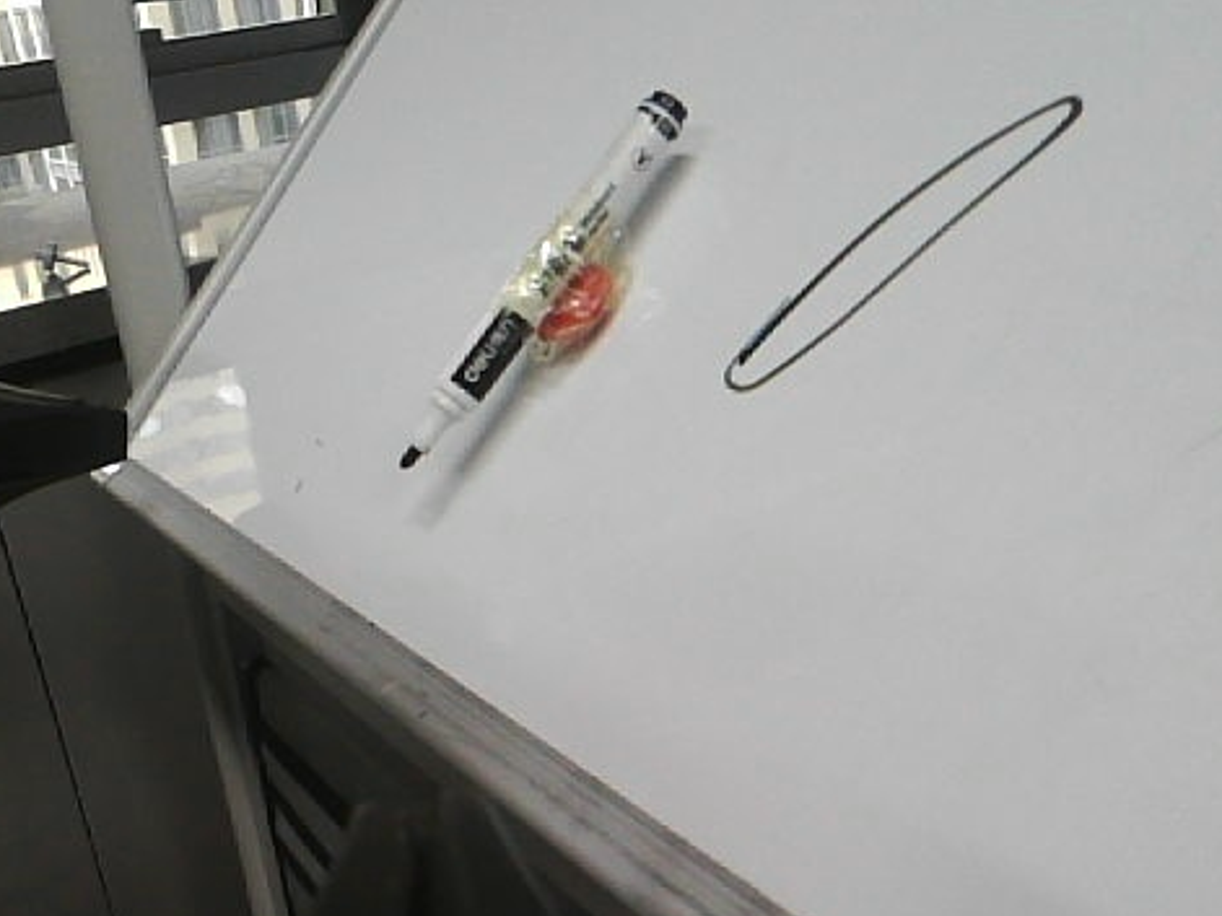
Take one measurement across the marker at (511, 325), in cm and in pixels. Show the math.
Actual size ≈ 13.9 cm
Edges: (404, 469), (679, 101)
Size in the image = sqrt((679 - 404)^2 + (469 - 101)^2) = 459 px
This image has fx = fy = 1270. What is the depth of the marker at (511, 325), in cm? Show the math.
Distance from the camera = focal length * actual size / size in the image = 1270 * 13.9 / 459 = 38.5 cm
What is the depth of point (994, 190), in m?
0.313
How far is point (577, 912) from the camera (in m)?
0.318
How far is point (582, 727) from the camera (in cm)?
32.6
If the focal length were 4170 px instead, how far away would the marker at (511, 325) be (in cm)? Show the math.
Distance from the camera = focal length * actual size / size in the image = 4170 * 13.9 / 459 = 126.3 cm
